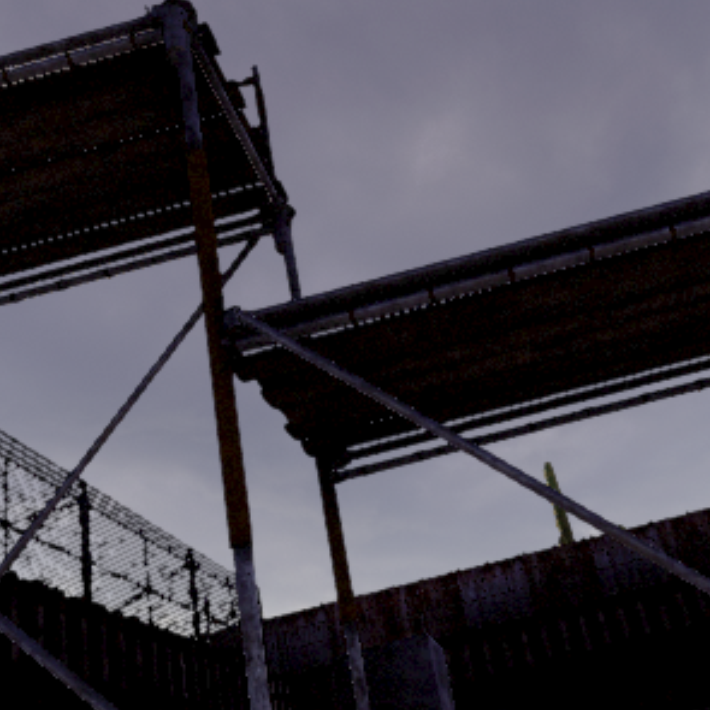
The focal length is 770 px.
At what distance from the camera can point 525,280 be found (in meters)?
3.67

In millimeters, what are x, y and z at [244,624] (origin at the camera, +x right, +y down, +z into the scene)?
(-412, 1007, 2841)

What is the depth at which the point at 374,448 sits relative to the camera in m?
4.77

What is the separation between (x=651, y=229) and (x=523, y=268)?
0.66m

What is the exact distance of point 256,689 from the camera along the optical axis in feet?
8.84

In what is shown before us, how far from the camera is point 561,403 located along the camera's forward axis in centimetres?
459

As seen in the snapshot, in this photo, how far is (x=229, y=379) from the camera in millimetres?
3441

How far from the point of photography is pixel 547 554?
21.2m

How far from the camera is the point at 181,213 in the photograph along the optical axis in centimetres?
590

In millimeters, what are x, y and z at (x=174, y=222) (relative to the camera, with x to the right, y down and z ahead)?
(-1197, -851, 5961)

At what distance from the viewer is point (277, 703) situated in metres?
18.0

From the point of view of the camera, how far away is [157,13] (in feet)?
15.5

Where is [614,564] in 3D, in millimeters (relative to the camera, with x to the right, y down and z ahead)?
(7380, 5895, 20488)

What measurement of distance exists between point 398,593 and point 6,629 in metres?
19.9
